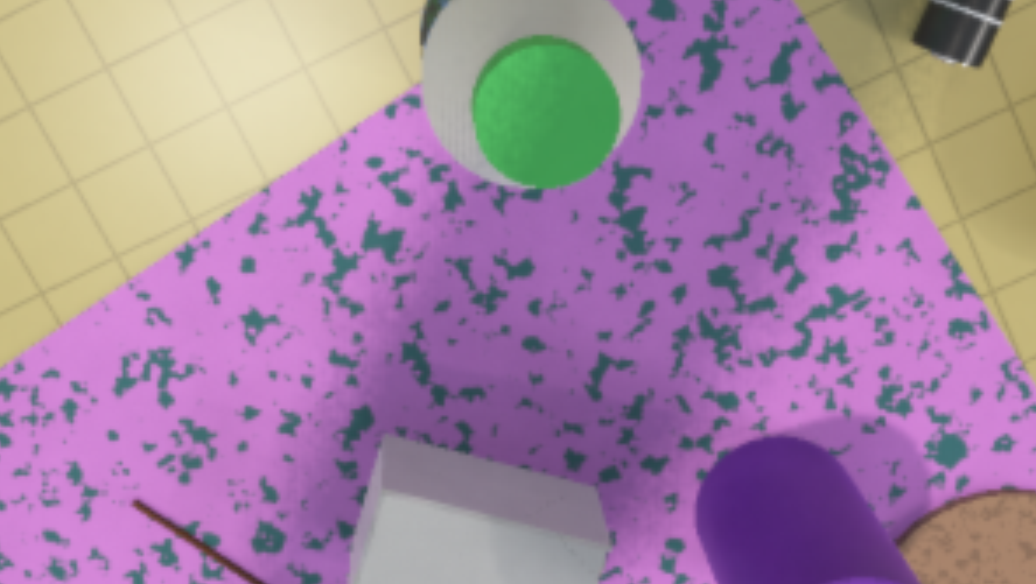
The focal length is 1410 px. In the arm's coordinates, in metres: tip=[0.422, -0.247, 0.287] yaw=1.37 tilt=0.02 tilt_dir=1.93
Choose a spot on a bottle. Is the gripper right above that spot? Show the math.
Bottle: at (537, 75)
Going straight down, the gripper lands at: (469, 51)
Offset right in the image ≈ 0.013 m
Offset up in the image ≈ -0.002 m
Image right, in the arm's axes = (cos(yaw), sin(yaw)) = (cos(1.37), sin(1.37)) = (0.199, 0.980)
Image up, in the arm's axes = (-sin(yaw), cos(yaw)) = (-0.980, 0.199)
Move = offset right · image right + offset up · image up = 0.013 · (0.199, 0.980) + (-0.002) · (-0.980, 0.199) = (0.005, 0.012) m
Target = tip + move = (0.422, -0.247) + (0.005, 0.012) = (0.427, -0.235) m
Length of the move = √(0.005² + 0.012²) = 0.013 m
Lined up (within 0.02 m)? 0.013 < 0.02, so yes
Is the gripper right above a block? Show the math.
Block: at (477, 547)
Going straight down, the gripper lands at: (469, 51)
Offset right in the image ≈ 0.008 m
Offset up in the image ≈ -0.156 m
Image right, in the arm's axes = (cos(yaw), sin(yaw)) = (cos(1.37), sin(1.37)) = (0.199, 0.980)
Image up, in the arm's axes = (-sin(yaw), cos(yaw)) = (-0.980, 0.199)
Move = offset right · image right + offset up · image up = 0.008 · (0.199, 0.980) + (-0.156) · (-0.980, 0.199) = (0.154, -0.023) m
Target = tip + move = (0.422, -0.247) + (0.154, -0.023) = (0.576, -0.270) m
Length of the move = √(0.154² + (-0.023)²) = 0.156 m
Lined up (within 0.02 m)? 0.156 ≥ 0.02, so no
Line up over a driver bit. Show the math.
Driver bit: at (239, 571)
Going straight down, the gripper lands at: (469, 51)
Offset right in the image ≈ -0.065 m
Offset up in the image ≈ -0.186 m
Image right, in the arm's axes = (cos(yaw), sin(yaw)) = (cos(1.37), sin(1.37)) = (0.199, 0.980)
Image up, in the arm's axes = (-sin(yaw), cos(yaw)) = (-0.980, 0.199)
Move = offset right · image right + offset up · image up = -0.065 · (0.199, 0.980) + (-0.186) · (-0.980, 0.199) = (0.169, -0.101) m
Target = tip + move = (0.422, -0.247) + (0.169, -0.101) = (0.591, -0.348) m
Length of the move = √(0.169² + (-0.101)²) = 0.197 m
Lined up before the move (within 0.02 m)? 0.197 ≥ 0.02, so no
